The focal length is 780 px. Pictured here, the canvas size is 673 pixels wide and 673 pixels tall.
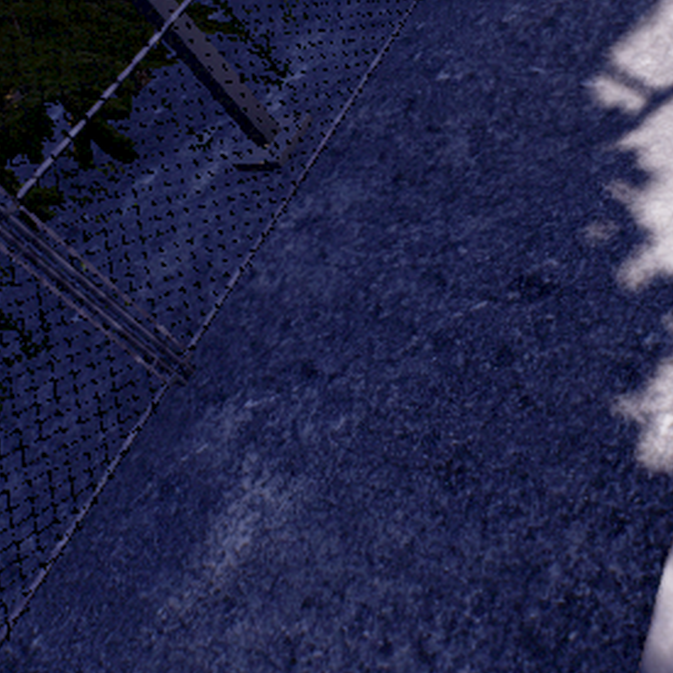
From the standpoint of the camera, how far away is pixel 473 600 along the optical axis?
11.1ft

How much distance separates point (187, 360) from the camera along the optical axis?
4.80m

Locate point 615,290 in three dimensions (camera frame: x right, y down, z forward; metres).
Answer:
(1.35, -0.25, 3.82)

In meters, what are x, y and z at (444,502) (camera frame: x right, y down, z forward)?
(0.47, 0.68, 3.62)

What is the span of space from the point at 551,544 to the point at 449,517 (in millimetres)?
433

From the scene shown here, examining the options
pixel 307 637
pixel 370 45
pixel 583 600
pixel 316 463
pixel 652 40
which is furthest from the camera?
pixel 370 45

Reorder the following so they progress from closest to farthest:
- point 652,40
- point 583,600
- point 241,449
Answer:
1. point 583,600
2. point 241,449
3. point 652,40

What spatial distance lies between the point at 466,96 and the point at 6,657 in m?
4.14

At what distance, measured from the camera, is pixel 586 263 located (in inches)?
157

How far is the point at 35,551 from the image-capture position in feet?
15.5

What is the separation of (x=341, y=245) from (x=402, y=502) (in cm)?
172

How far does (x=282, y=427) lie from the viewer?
4181mm

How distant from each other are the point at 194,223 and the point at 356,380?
8.02ft

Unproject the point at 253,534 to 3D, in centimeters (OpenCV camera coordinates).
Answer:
(-39, 87, 391)

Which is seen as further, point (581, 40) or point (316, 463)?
point (581, 40)

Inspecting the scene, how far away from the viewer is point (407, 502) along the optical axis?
367cm

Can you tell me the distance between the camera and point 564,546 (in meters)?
3.35

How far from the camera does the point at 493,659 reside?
10.7 feet

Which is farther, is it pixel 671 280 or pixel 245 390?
pixel 245 390

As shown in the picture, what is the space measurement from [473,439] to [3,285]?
190 inches

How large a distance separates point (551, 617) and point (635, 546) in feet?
1.35

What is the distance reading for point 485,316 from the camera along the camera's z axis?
4.01 m

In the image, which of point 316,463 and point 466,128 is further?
point 466,128
